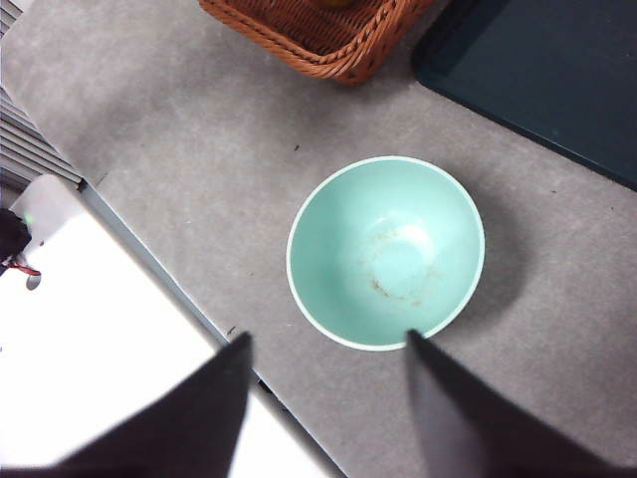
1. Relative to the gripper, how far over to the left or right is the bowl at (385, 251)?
Right: 4.2 cm
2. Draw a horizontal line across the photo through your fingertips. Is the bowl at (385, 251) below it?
No
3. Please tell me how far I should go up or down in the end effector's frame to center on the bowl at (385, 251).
Down: 5.3 cm
